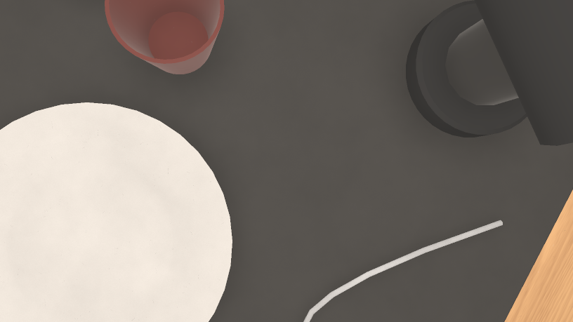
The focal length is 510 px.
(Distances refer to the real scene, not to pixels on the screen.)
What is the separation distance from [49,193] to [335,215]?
251 millimetres

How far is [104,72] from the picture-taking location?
44.9cm

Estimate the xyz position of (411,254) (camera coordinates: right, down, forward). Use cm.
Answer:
(11.4, 8.6, 46.7)

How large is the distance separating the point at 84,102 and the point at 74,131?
26 millimetres

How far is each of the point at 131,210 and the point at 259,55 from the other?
179mm

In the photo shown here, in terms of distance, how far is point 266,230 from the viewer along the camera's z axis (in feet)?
1.502

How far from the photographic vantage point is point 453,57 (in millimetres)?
431

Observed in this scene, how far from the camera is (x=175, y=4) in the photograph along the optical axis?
1.447 feet

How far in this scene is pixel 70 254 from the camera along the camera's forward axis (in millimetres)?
435

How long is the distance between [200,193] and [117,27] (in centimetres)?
15.2

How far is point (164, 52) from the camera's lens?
45.1 centimetres

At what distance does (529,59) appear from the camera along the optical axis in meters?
0.237

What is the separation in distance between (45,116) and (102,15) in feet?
0.337

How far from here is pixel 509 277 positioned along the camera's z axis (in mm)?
480

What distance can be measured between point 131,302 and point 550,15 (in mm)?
379

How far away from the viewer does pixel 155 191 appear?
0.445 m

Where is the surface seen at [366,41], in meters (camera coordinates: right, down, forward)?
(0.074, -0.111, 0.475)

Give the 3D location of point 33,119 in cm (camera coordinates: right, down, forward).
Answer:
(-21.2, -3.5, 42.6)
